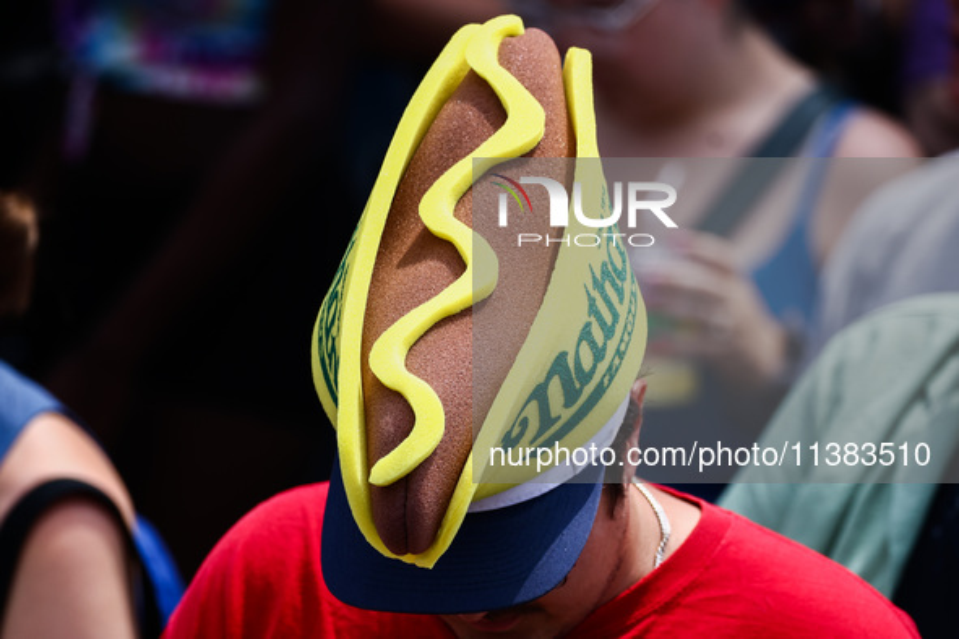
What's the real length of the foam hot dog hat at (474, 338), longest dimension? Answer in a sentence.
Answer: From one end to the other, the foam hot dog hat at (474, 338) is roughly 0.37 m.
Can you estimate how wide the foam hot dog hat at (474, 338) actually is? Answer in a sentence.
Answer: The foam hot dog hat at (474, 338) measures 0.20 m across.
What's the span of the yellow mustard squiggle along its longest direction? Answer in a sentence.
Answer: Physically, the yellow mustard squiggle is about 0.29 m in length.
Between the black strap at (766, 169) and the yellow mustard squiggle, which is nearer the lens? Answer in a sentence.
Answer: Weighing the yellow mustard squiggle against the black strap at (766, 169) for camera distance, the nearer is the yellow mustard squiggle.
